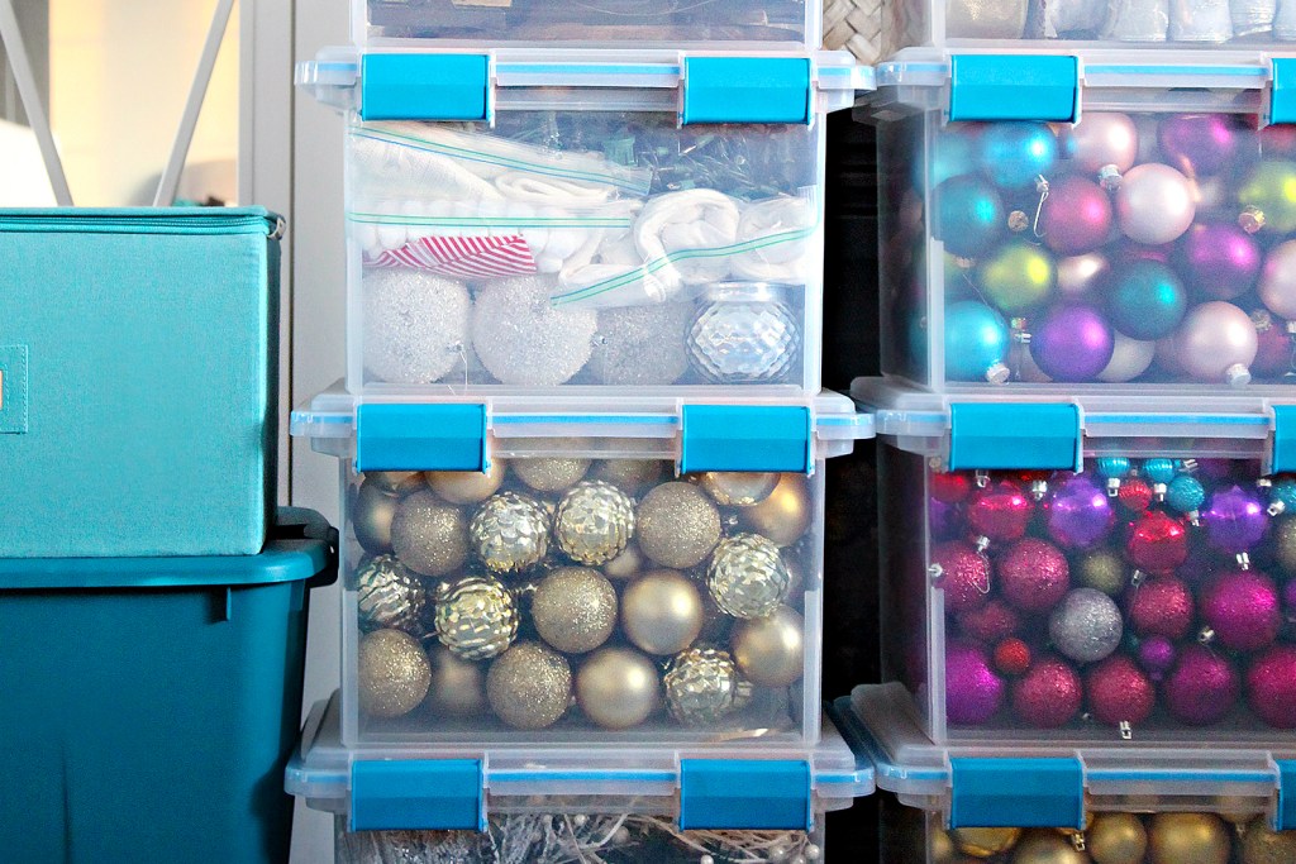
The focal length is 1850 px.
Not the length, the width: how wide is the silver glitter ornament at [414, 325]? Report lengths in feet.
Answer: 0.3 feet.
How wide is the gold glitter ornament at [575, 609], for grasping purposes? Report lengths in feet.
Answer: 0.2 feet.
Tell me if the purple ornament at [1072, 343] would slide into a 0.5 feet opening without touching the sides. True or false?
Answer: True.
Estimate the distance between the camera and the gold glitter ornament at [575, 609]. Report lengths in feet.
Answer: 4.3 feet.
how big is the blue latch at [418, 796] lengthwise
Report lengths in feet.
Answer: 0.3 feet.
